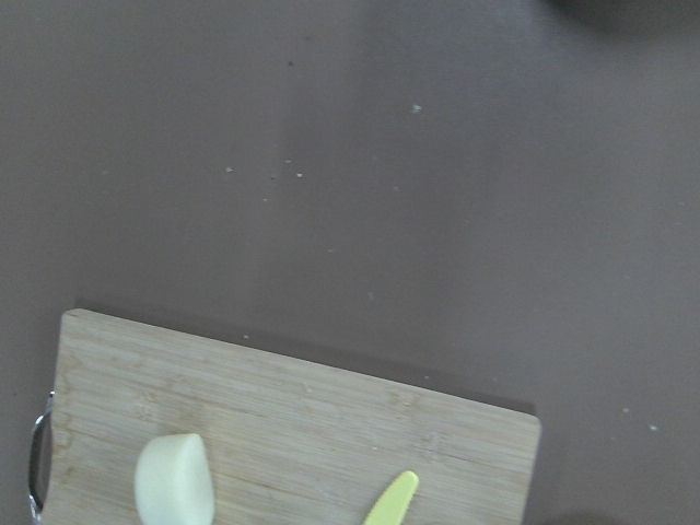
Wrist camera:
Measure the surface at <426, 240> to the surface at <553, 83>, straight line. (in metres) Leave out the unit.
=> 0.125
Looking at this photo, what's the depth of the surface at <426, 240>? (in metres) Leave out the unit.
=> 0.334
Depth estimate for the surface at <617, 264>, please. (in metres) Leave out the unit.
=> 0.316
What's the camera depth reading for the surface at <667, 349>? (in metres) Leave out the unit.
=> 0.314
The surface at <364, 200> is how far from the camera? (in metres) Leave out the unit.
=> 0.339
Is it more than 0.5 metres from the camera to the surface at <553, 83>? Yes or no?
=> No
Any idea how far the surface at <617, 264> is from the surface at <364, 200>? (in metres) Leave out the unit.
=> 0.165
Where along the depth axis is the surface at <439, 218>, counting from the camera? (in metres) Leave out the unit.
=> 0.332
